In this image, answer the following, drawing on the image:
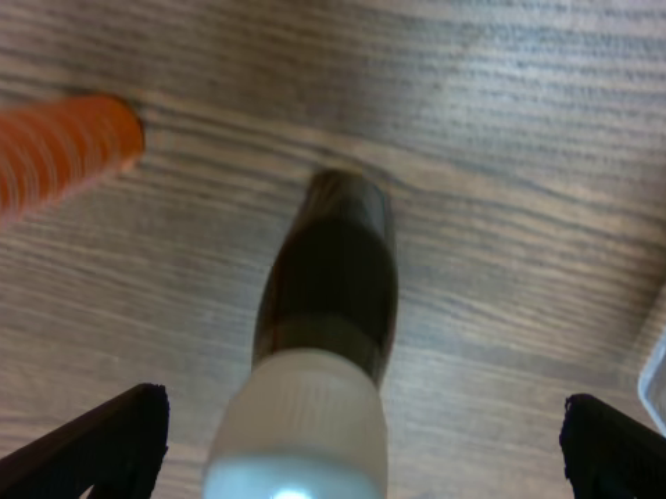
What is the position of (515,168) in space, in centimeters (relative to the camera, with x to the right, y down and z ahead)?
(6.4, -2.8, 15.4)

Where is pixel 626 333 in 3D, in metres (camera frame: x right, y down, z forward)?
(0.120, 0.034, 0.174)

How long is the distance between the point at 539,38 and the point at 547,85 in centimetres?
1.5

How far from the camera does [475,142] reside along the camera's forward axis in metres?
0.152

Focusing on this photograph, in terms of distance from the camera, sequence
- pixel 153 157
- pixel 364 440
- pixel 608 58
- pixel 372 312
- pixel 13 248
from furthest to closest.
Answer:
pixel 13 248 > pixel 153 157 > pixel 608 58 > pixel 372 312 > pixel 364 440

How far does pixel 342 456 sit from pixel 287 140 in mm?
117

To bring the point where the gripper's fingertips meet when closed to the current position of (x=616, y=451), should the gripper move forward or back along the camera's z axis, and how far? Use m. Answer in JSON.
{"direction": "back", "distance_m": 0.023}

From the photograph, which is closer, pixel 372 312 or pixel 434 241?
pixel 372 312

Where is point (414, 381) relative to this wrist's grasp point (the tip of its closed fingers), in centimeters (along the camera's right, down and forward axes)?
(3.0, 2.4, 9.9)

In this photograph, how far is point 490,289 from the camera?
173 mm

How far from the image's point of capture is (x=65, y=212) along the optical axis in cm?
17.9

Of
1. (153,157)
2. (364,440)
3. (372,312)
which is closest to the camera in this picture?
(364,440)

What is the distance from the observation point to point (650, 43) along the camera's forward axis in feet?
0.440

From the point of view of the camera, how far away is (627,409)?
18.9cm

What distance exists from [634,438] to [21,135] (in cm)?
14.4

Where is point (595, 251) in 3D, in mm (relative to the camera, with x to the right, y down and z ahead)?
(99, 1, 162)

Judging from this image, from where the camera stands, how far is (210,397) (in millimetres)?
208

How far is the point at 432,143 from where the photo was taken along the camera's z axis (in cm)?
15.4

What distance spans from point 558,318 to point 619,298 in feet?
0.080

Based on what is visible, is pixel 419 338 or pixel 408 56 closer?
pixel 408 56

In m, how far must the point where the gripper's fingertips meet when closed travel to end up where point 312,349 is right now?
0.023

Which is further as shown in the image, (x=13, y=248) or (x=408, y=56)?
(x=13, y=248)

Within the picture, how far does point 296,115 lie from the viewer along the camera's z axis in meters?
0.155

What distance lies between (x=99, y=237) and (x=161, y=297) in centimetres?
3.3

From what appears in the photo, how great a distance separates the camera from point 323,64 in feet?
0.484

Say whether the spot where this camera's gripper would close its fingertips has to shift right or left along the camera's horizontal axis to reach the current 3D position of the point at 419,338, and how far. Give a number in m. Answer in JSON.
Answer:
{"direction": "right", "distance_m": 0.030}

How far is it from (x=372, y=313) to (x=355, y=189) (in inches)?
2.45
